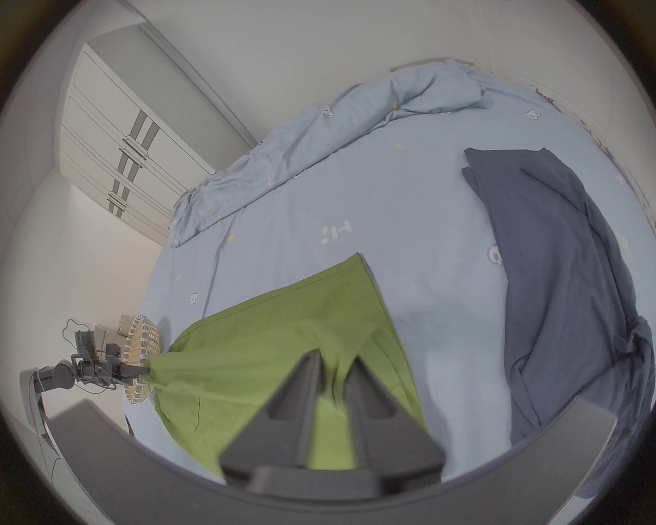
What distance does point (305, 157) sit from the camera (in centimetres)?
39.6

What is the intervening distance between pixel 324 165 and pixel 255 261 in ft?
0.863

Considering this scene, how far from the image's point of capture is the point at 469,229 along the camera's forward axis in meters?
0.171

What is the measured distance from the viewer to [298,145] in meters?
0.407

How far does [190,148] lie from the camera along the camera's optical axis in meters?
0.775

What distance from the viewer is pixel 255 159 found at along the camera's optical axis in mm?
483

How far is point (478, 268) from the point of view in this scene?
0.494ft

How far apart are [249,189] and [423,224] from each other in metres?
0.468

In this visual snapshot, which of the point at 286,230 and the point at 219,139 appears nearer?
the point at 286,230

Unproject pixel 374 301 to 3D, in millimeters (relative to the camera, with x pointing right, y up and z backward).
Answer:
(51, -41, -184)

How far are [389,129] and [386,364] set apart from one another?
462mm

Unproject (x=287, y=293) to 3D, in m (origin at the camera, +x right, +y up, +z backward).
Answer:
(-0.058, -0.043, -0.247)

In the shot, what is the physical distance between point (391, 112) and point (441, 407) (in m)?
0.563

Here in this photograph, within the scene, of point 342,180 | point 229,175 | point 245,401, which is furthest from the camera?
point 229,175

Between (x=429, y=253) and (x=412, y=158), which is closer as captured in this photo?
(x=429, y=253)

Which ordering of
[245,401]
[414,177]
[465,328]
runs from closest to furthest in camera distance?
[465,328]
[245,401]
[414,177]

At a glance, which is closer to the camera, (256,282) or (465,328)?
(465,328)

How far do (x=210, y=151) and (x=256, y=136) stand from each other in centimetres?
47.1

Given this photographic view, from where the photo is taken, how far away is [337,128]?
0.365 m

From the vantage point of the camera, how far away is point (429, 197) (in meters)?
0.216

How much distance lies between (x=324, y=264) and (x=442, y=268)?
147 millimetres

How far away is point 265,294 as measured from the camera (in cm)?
26.8

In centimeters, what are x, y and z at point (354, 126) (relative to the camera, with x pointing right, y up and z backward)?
(6.4, 32.8, -36.0)
